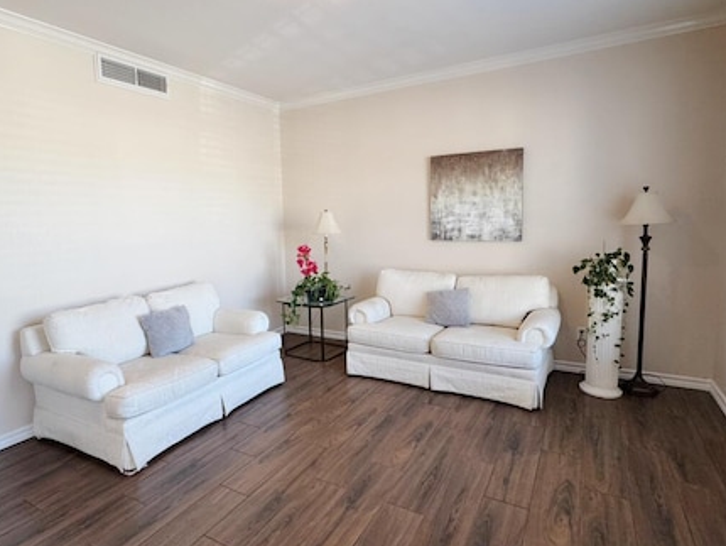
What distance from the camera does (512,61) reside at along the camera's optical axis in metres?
3.93

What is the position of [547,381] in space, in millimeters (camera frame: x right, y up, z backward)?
(1475, -878, -3856)

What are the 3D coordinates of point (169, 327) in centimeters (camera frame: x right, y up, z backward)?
(-142, -39, -310)

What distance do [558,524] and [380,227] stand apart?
311 centimetres

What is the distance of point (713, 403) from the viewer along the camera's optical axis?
11.3 ft

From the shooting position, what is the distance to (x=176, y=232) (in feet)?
12.4

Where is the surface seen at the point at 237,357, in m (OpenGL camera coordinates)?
(-0.91, -0.60, -3.09)

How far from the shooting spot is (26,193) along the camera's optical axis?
2.67m

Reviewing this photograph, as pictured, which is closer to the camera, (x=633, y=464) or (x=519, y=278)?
(x=633, y=464)

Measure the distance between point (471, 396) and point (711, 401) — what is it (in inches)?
64.6

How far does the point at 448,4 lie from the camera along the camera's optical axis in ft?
9.32

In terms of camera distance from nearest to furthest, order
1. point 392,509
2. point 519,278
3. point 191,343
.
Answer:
point 392,509
point 191,343
point 519,278

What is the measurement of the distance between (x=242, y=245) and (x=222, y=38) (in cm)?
206

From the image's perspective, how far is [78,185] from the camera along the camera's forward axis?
9.78 ft

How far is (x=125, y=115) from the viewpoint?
10.8 ft

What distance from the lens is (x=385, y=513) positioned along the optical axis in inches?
85.0

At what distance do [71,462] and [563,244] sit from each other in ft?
13.0

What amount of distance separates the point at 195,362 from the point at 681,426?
10.3ft

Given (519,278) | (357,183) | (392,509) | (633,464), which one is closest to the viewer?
(392,509)

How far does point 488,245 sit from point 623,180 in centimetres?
113

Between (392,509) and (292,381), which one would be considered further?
(292,381)

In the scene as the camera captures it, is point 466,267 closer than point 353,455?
No

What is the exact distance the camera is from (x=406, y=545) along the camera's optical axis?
196 centimetres
